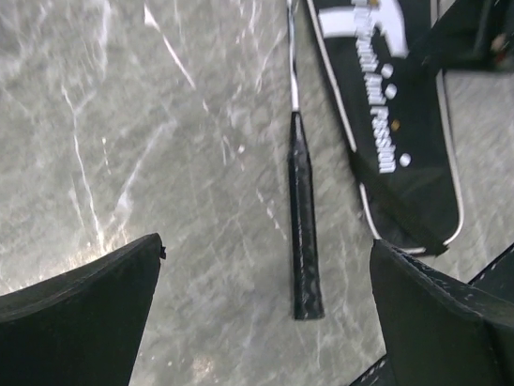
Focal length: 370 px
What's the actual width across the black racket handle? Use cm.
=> 2.3 cm.
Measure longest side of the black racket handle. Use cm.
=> 19.7 cm.
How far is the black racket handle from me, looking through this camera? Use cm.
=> 34.3 cm.
